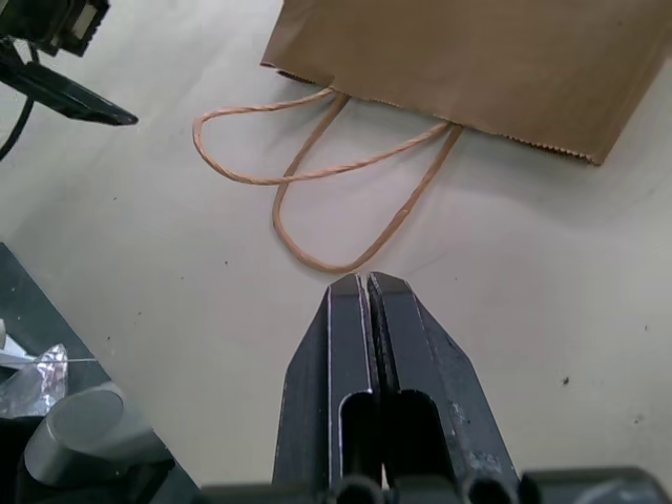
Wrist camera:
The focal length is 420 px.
- dist the spot at pixel x=206, y=444 to the spot at pixel x=160, y=278, in cm? Just the number.
= 9.5
- Measure how far the spot at pixel x=404, y=118 and the spot at pixel x=332, y=239 are from each other. Use cm. Just the number.
= 7.2
- Which lies at a shorter distance from the camera: the spot at pixel x=160, y=278 or the spot at pixel x=55, y=186?
= spot at pixel x=160, y=278
- Could you figure out which of the spot at pixel x=206, y=444 and the spot at pixel x=357, y=91 is farther away?
= spot at pixel x=357, y=91
